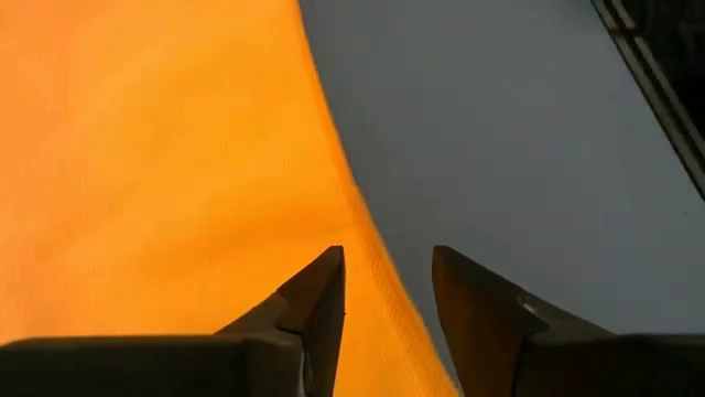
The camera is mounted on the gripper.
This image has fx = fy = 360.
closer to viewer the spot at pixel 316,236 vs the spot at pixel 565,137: the spot at pixel 316,236
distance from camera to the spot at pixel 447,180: 17.7 cm
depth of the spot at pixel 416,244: 16.5 cm
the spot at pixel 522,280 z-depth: 16.5 cm
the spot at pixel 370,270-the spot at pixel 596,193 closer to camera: the spot at pixel 370,270
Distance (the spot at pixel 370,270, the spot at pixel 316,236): 2.8 cm
